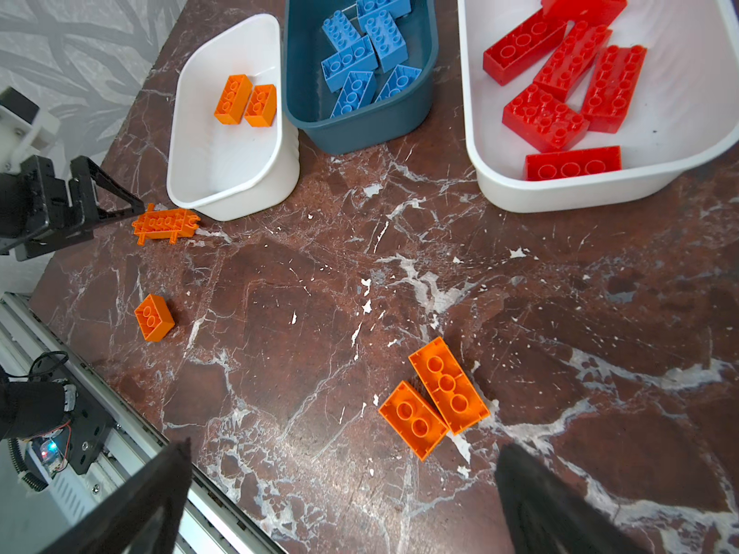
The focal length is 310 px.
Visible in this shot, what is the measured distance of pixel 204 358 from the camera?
353mm

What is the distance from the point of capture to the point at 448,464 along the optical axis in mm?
259

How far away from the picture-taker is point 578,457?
0.239 m

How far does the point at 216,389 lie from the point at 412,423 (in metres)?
0.223

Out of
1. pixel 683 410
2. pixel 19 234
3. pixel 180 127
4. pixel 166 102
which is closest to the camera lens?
pixel 683 410

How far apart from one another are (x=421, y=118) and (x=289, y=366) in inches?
11.08

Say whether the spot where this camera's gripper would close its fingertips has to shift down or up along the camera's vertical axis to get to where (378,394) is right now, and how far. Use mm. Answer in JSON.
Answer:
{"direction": "down", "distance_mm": 50}

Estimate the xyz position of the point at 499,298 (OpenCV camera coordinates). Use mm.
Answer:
(110, 18, 283)

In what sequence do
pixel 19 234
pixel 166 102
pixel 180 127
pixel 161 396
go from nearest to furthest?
1. pixel 19 234
2. pixel 161 396
3. pixel 180 127
4. pixel 166 102

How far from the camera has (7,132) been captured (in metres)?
0.272

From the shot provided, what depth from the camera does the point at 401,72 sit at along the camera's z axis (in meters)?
0.352

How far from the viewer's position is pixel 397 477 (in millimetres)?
265

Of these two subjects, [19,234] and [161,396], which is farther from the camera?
[161,396]

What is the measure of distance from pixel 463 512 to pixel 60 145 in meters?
0.829

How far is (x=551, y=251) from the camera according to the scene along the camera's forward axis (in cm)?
28.2

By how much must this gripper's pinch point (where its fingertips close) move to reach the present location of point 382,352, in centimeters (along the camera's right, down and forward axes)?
(2.1, 1.6, 20.4)

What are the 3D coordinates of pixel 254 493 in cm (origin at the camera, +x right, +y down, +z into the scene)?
(-11.4, 19.8, 29.4)

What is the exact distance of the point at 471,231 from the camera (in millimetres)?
306

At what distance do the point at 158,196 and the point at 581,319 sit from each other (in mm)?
555

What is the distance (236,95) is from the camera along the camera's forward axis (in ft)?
1.393

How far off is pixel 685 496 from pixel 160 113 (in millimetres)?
759

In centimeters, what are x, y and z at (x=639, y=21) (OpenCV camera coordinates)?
(23.9, -21.4, 30.8)

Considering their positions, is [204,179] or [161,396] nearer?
[161,396]

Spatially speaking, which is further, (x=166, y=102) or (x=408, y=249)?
(x=166, y=102)

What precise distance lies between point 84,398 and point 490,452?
489 millimetres

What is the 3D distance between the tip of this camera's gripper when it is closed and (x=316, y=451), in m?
0.225

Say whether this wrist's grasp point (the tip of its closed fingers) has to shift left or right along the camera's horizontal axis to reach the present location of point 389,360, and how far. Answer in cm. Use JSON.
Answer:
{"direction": "right", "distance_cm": 2.8}
